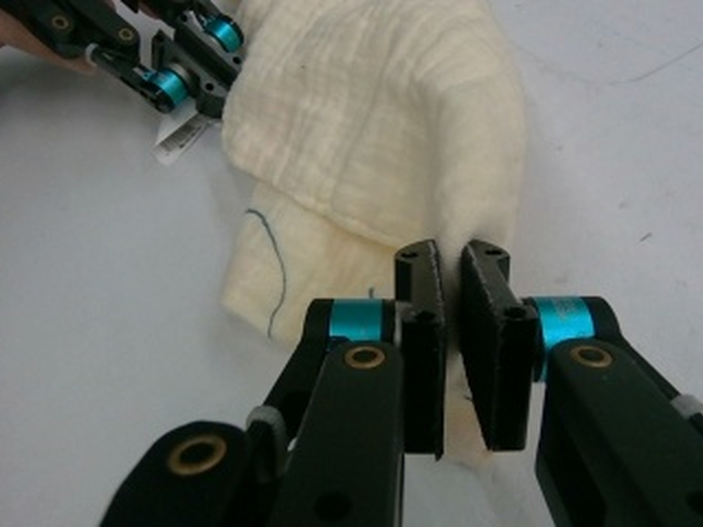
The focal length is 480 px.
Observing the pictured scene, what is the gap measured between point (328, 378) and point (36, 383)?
6.41 inches

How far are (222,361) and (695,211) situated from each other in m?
0.17

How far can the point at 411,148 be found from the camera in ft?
0.52

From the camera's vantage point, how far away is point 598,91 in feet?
0.62

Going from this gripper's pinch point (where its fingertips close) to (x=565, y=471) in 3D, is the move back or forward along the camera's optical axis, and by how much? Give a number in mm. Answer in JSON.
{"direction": "back", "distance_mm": 47}

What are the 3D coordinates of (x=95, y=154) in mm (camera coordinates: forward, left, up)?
(249, 126, 54)

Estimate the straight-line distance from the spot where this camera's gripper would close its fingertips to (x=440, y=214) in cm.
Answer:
2.6

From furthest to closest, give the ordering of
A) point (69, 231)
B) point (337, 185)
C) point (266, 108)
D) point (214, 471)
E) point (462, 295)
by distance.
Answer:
point (69, 231)
point (266, 108)
point (337, 185)
point (462, 295)
point (214, 471)

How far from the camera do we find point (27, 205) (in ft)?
0.79

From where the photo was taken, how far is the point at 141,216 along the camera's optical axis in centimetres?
21.6

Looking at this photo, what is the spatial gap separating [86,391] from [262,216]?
0.09 metres

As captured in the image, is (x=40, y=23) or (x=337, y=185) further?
(x=40, y=23)

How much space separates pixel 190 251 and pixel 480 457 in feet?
0.44

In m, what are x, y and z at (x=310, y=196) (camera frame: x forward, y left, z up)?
(0.170, 0.014, 0.024)

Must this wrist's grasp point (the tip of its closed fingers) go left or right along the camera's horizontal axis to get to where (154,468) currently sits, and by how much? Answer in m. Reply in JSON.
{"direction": "left", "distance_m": 0.041}

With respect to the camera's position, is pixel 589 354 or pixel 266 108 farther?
pixel 266 108

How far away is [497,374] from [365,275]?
0.290 ft

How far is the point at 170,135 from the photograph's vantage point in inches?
9.56

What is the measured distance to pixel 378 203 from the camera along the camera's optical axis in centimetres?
16.0

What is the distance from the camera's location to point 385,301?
0.286 feet

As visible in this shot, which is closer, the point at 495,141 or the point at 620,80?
the point at 495,141

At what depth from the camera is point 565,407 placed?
62 mm

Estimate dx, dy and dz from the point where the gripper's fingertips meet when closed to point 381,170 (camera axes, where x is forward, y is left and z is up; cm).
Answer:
(5.2, 0.9, 3.8)

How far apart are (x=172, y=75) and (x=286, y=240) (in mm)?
103

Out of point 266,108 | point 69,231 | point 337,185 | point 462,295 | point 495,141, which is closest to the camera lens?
point 462,295

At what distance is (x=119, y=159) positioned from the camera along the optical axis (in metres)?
0.24

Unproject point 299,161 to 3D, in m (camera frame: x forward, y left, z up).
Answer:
(0.176, 0.018, 0.037)
